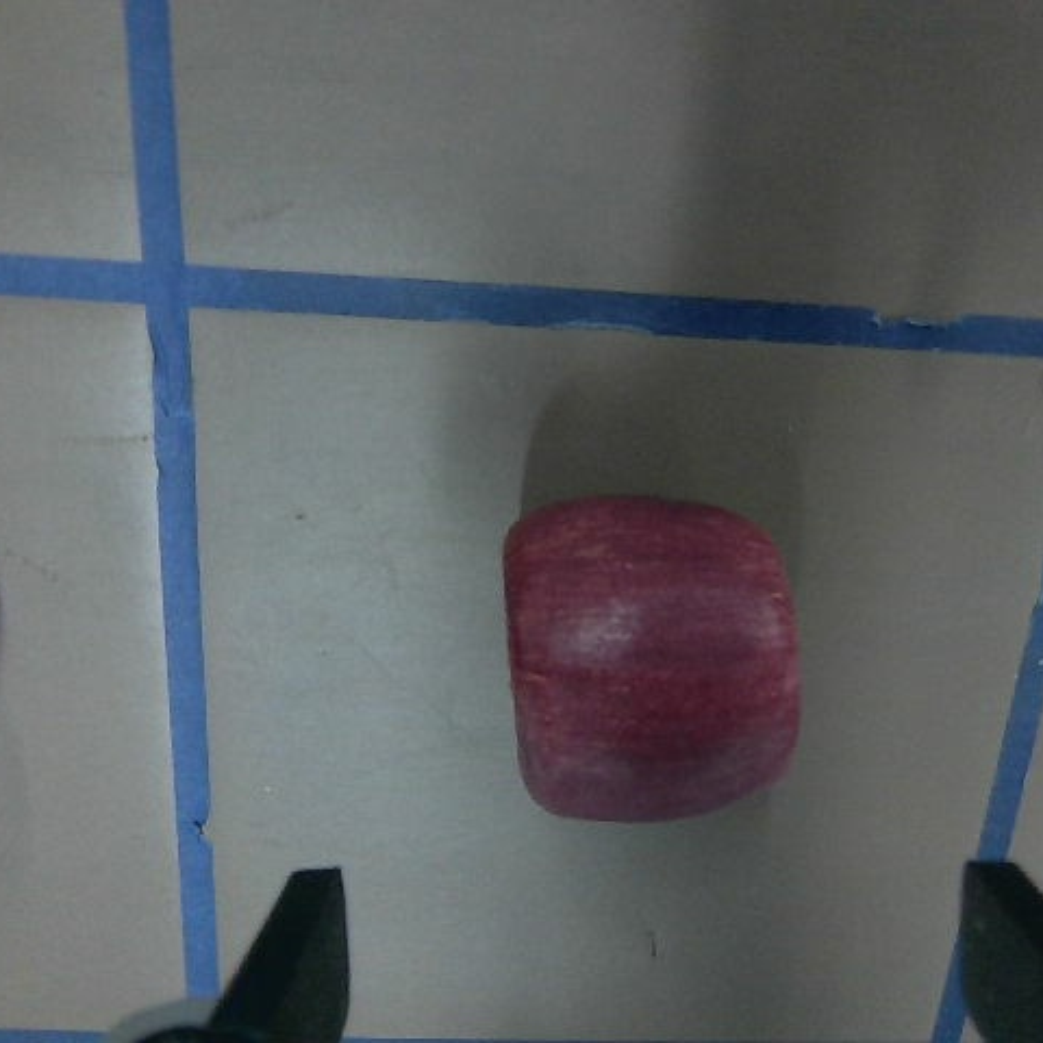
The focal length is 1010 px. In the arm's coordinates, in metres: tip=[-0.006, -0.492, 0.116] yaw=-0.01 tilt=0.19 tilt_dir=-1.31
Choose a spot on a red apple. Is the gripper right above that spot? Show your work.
Red apple: at (646, 607)
Where the gripper would land: (616, 729)
Gap right in the picture: about 0.007 m
Gap up in the picture: about 0.024 m
Picture right, in the arm's axes = (cos(yaw), sin(yaw)) = (cos(-0.01), sin(-0.01)) = (1.000, -0.010)
Picture up, in the arm's axes = (-sin(yaw), cos(yaw)) = (0.010, 1.000)
Move = gap right * picture right + gap up * picture up = 0.007 * (1.000, -0.010) + 0.024 * (0.010, 1.000) = (0.007, 0.024) m
Target = tip + move = (-0.006, -0.492) + (0.007, 0.024) = (0.001, -0.468) m
Length of the move = sqrt(0.007^2 + 0.024^2) = 0.025 m
Lined up (within 0.02 m)? 0.025 >= 0.02, so no
